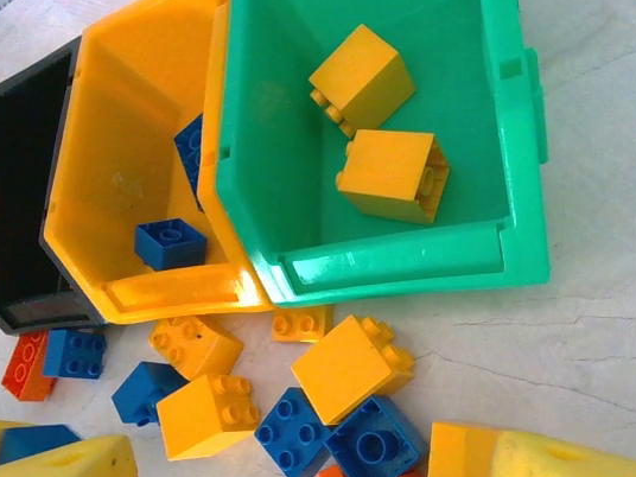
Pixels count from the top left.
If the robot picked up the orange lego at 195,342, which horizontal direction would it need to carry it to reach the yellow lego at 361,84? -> Right
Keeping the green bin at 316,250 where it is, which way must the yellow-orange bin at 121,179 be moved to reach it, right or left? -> Right
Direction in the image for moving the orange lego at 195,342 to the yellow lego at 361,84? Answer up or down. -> Up
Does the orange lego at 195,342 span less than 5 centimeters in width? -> Yes
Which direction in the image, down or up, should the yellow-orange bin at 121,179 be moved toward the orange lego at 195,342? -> Down
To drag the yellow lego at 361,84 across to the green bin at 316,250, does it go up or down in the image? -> Down
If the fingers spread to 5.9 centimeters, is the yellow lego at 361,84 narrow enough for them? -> Yes
